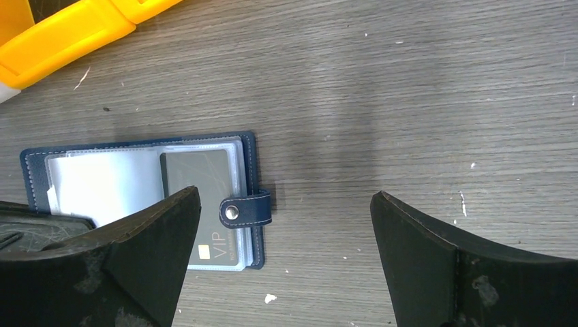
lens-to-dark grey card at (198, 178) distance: 22 centimetres
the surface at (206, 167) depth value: 22 centimetres
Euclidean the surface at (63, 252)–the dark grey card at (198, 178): 16 centimetres
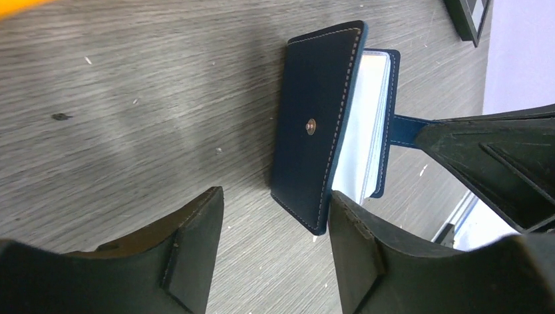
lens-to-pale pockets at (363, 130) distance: 17 centimetres
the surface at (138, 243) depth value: 8 centimetres
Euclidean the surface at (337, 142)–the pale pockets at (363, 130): 4 centimetres
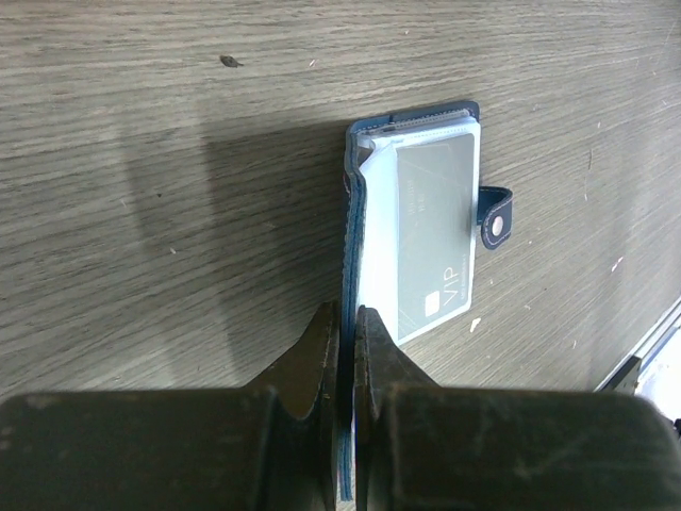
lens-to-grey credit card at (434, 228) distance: 21 centimetres
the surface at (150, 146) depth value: 13 centimetres
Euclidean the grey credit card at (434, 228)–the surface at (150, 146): 13 centimetres
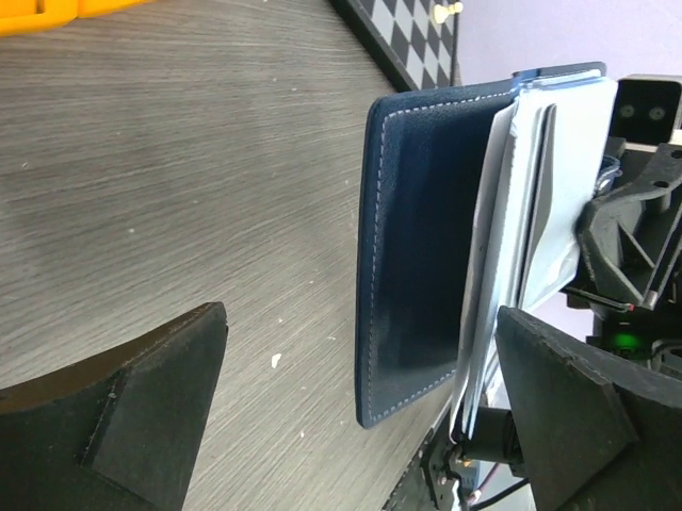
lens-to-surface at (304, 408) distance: 34 centimetres
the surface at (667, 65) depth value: 57 centimetres
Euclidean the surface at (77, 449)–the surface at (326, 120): 35 centimetres
